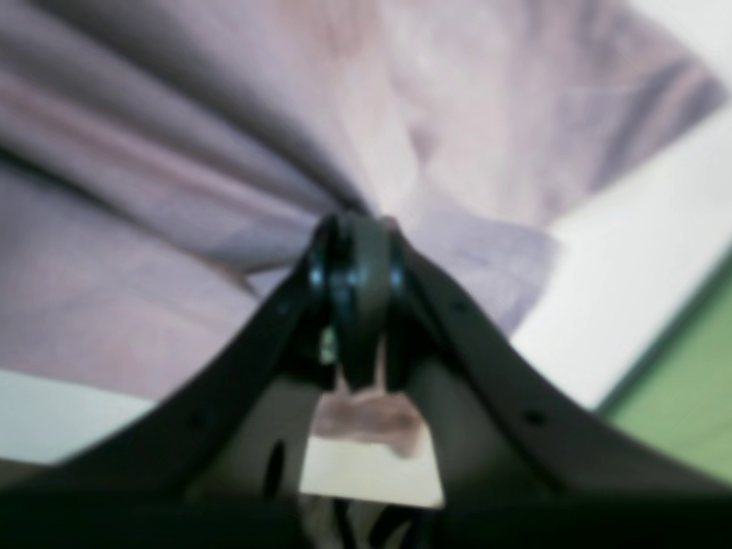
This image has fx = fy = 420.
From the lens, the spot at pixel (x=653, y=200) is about 0.189 m away.
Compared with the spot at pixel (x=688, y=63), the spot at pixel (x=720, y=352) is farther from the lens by 0.106 m.
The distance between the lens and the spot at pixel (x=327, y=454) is 0.197 m.
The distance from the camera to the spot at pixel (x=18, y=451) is 0.148 m.
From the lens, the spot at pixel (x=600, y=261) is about 0.196 m away.
